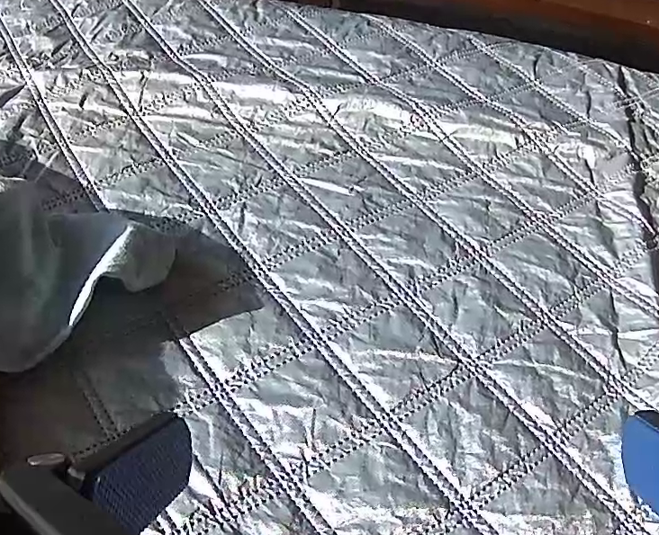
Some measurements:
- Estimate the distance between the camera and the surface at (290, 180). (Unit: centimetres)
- 37.2 cm
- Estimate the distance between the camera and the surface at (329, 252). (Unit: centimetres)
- 33.8 cm
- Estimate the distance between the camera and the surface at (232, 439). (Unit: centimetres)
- 26.6 cm
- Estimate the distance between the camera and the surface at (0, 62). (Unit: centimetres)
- 43.1 cm
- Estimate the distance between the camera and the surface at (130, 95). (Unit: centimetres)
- 41.2 cm
